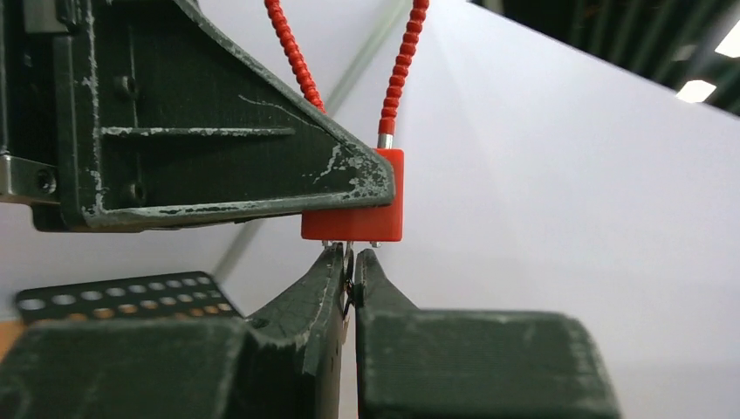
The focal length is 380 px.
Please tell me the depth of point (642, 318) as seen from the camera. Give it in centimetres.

62.7 centimetres.

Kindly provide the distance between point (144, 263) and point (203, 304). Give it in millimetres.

150 millimetres.

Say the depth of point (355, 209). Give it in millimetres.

112 millimetres.

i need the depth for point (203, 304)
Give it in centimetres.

81.5 centimetres.

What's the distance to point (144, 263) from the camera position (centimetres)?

78.6 centimetres.

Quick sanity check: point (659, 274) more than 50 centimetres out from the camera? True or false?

True.

